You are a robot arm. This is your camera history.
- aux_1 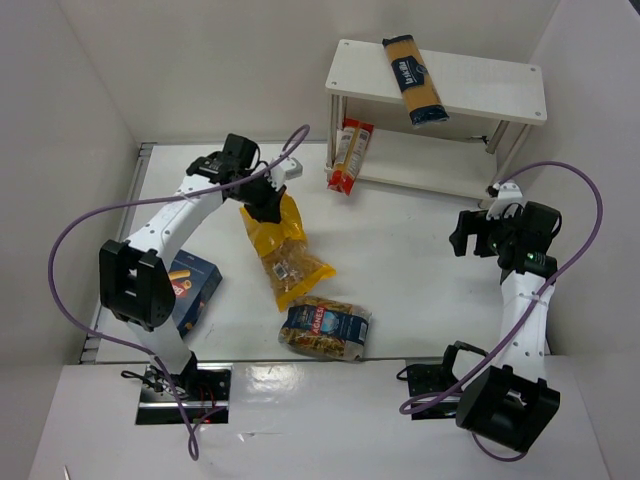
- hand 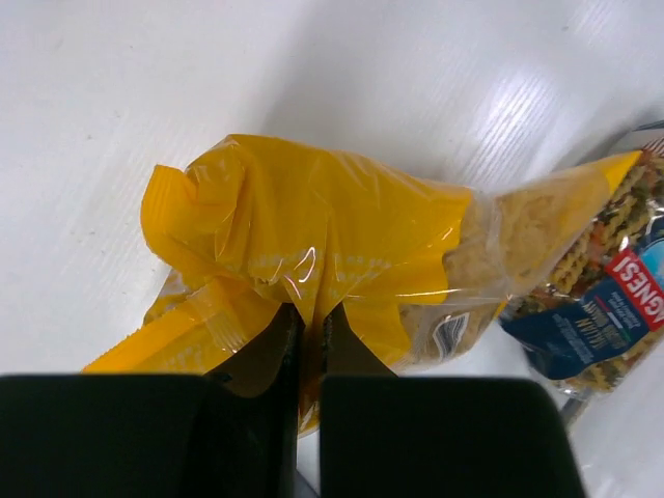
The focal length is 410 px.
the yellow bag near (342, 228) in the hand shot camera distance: 135 millimeters
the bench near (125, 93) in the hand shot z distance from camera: 268 millimeters
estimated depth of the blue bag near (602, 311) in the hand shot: 276 millimeters
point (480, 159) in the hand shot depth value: 312 millimeters
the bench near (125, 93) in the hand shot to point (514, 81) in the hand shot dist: 277 millimeters
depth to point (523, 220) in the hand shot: 245 millimeters
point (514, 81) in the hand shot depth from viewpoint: 303 millimeters
